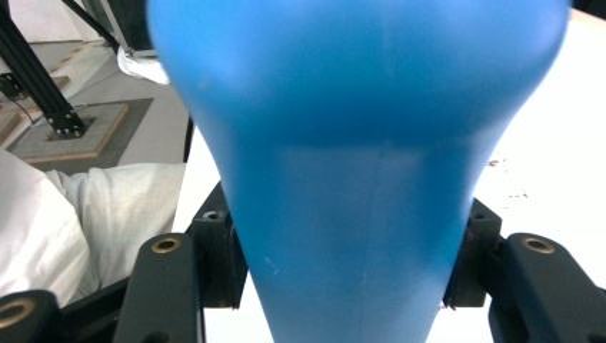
As seen in the photo, which lies farther from the camera: the spot at column 137, row 97 or the spot at column 475, row 277?
Answer:
spot at column 137, row 97
Can you tell how far the spot at column 126, row 83 is from the camera? (in millimeters)
Answer:
1862
How far is the spot at column 552, row 172 from me, looking through this camera? (in millimeters)
Answer:
226
Estimate the camera's range to the spot at column 59, row 52. (in millimeters)
Answer:
2346
Tell me the distance between the spot at column 523, row 159 and the spot at column 520, row 262. (in millimeters)
Answer:
216
Say whether the spot at column 523, row 159 is located less than 200 millimetres from the camera that shot this.
Answer:
Nope
What is the depth value of the spot at column 520, row 262? (in millimeters)
Answer:
63
